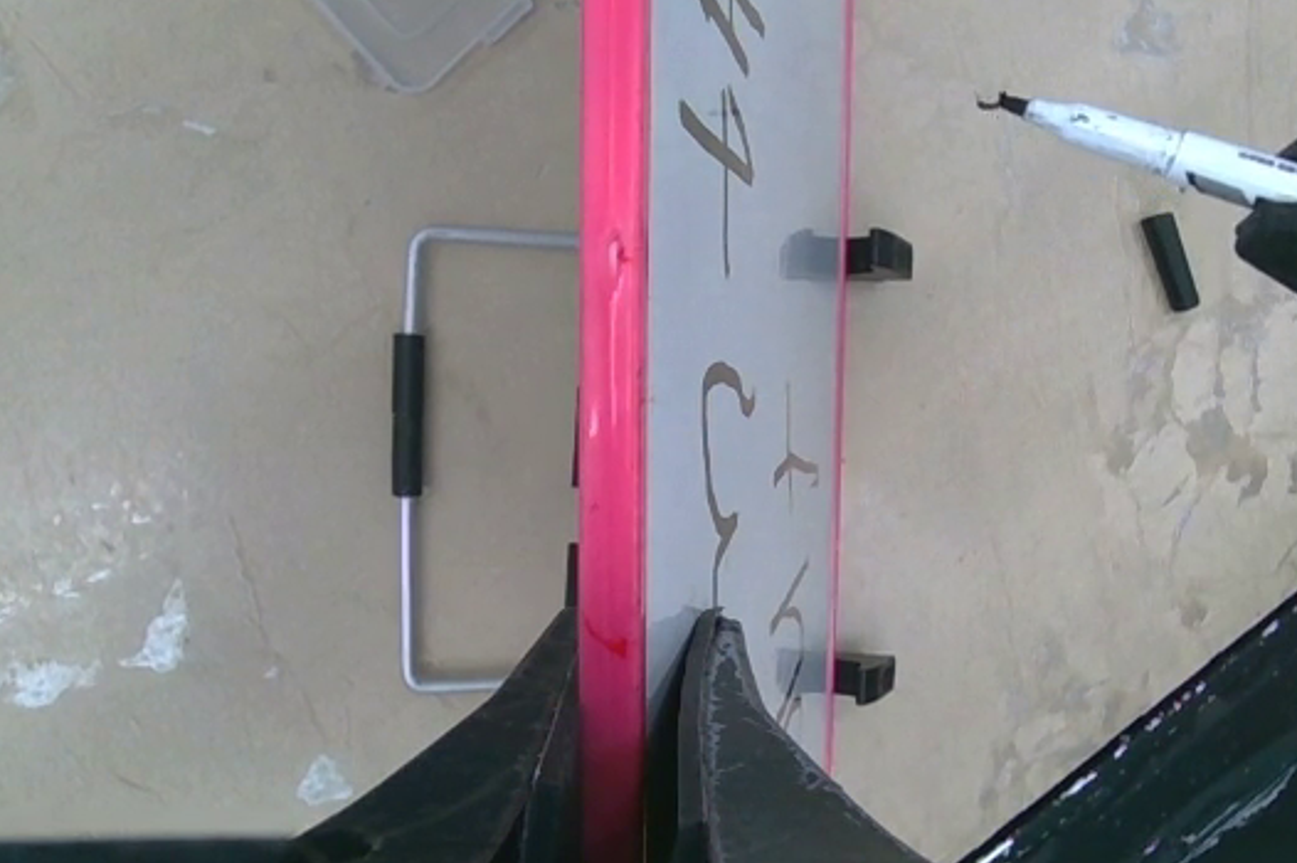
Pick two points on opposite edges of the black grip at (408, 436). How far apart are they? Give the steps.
Real size ≈ 5.3 cm
Opposite edges: (408, 334), (408, 496)
Size in pixels = 496 − 334 = 162 px
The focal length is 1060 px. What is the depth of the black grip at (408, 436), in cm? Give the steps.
Distance = focal length × real size ÷ size in pixels = 1060 × 5.3 ÷ 162 = 34.7 cm
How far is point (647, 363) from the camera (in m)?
0.107
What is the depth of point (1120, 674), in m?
0.444
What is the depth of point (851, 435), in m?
0.397
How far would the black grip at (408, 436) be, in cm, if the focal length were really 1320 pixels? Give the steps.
Distance = focal length × real size ÷ size in pixels = 1320 × 5.3 ÷ 162 = 43.2 cm
